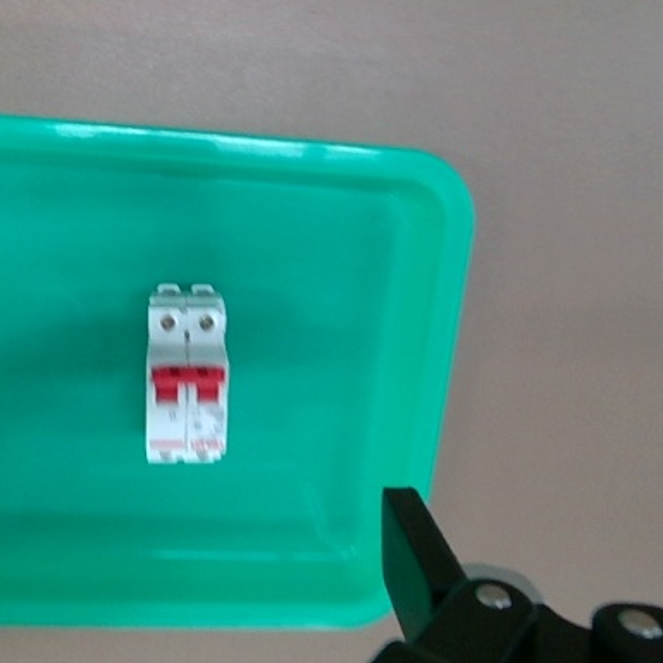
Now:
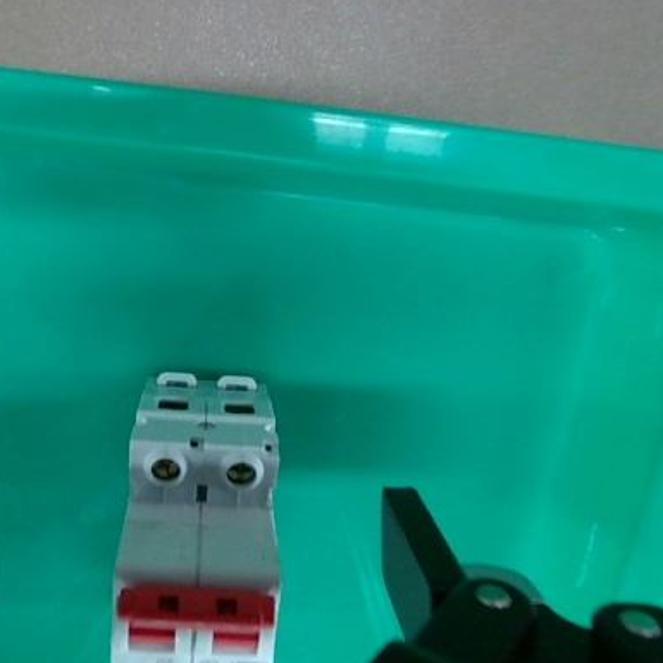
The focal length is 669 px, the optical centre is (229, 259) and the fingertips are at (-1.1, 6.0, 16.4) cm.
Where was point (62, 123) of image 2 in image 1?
[104, 147]
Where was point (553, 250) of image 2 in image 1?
[373, 205]
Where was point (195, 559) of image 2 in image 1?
[186, 357]
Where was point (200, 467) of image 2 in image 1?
[185, 322]
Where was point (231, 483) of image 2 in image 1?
[201, 328]
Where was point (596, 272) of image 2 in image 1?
[398, 216]
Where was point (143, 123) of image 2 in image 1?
[146, 145]
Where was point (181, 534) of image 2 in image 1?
[178, 351]
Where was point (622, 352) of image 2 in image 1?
[412, 259]
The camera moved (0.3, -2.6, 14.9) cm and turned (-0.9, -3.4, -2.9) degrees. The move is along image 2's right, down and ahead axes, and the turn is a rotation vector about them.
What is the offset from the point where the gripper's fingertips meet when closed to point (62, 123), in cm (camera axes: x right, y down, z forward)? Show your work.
In image 1: (104, 147)
Lens distortion: small
With the camera's turn undone = (104, 147) rotated by (0.9, 3.4, 2.9) degrees = (150, 132)
Disparity in x = 150 - 62 = 88 px
Pixels from centre = 150 - 229 = -79 px
Depth = (focal length · move right - pixels from centre · move ahead) / disparity = (669 · 0.3 - (-79) · 14.9) / 88 = (200.7 - (-1177.1)) / 88 = 1377.8 / 88 = 15.7 cm
Right of the camera = (x - centre x) · depth / focal length = (62 - 229) · 15.7 / 669 = -3.9 cm
Down from the camera = (y - centre y) · depth / focal length = (123 - 259) · 15.7 / 669 = -3.2 cm
Offset = (right, down, depth) - fingertips = (-3.9, -3.2, 15.7) - (-1.1, 6.0, 16.4) = (-2.8, -9.2, -0.7) cm
Between the fingers? no
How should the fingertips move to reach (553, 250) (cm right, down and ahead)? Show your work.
In image 1: (373, 205)
Lens distortion: small
With the camera's turn undone = (373, 205) rotated by (0.9, 3.4, 2.9) degrees = (418, 202)
Disparity in x = 418 - 553 = -135 px
Pixels from centre = 418 - 229 = 189 px
Depth = (focal length · move right - pixels from centre · move ahead) / disparity = (669 · 0.3 - 189 · 14.9) / (-135) = (200.7 - 2816.1) / (-135) = -2615.4 / (-135) = 19.4 cm
Right of the camera = (x - centre x) · depth / focal length = (553 - 229) · 19.4 / 669 = 9.4 cm
Down from the camera = (y - centre y) · depth / focal length = (250 - 259) · 19.4 / 669 = -0.3 cm
Offset = (right, down, depth) - fingertips = (9.4, -0.3, 19.4) - (-1.1, 6.0, 16.4) = (10.5, -6.3, 3.0) cm
Between the fingers? no
